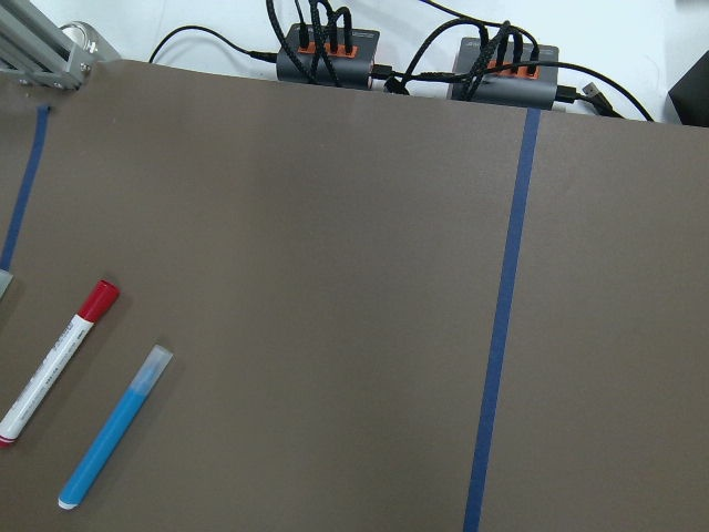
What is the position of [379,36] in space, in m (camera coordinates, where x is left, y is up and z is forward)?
(-0.025, 0.229, 0.514)

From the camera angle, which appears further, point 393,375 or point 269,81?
point 269,81

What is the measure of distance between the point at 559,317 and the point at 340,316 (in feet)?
0.519

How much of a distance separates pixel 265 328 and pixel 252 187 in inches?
4.45

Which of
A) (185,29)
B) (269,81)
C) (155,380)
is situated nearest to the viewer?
(155,380)

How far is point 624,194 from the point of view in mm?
375

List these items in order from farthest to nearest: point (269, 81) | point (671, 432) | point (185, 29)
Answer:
point (185, 29)
point (269, 81)
point (671, 432)

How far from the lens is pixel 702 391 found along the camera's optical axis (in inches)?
13.61

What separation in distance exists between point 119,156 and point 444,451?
348mm

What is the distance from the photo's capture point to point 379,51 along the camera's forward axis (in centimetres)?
53.1

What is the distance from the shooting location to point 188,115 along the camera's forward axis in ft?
1.398

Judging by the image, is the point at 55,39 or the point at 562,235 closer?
the point at 562,235

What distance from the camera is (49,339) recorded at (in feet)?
1.334

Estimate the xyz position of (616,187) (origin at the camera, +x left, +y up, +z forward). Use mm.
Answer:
(-193, 56, 376)

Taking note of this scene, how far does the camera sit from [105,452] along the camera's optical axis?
14.84 inches

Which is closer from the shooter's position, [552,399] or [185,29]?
[552,399]

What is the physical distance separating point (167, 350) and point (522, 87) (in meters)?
0.383

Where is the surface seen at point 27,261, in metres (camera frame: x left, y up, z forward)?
(0.270, 0.003, 0.421)

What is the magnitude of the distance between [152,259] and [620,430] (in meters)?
0.367

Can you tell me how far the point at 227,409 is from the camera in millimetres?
380

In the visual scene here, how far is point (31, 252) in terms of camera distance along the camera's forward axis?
0.422 meters

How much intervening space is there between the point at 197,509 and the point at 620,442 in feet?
0.987

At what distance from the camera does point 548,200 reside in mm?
380
